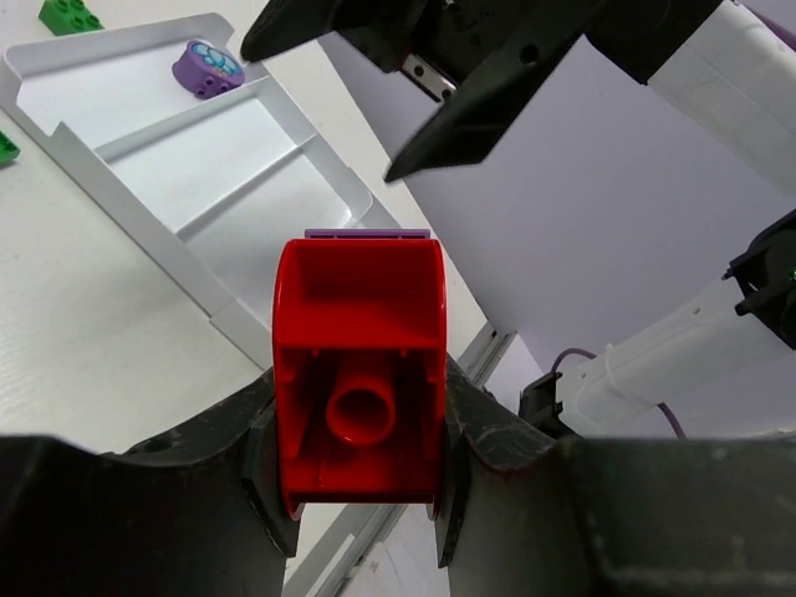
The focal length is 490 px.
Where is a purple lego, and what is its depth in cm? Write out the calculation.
Pixel: (205, 71)
Endpoints: (195, 94), (222, 52)
Size in the image = √((222 − 195)² + (94 − 52)²) = 50 px
Actual size ≈ 5.2 cm
Depth = focal length × actual size / size in the image = 490 × 5.2 / 50 = 51.0 cm
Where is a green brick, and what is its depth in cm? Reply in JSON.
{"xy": [62, 24], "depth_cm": 39.3}
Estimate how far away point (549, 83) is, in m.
0.673
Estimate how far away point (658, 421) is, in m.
0.760
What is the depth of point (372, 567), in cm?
41.7
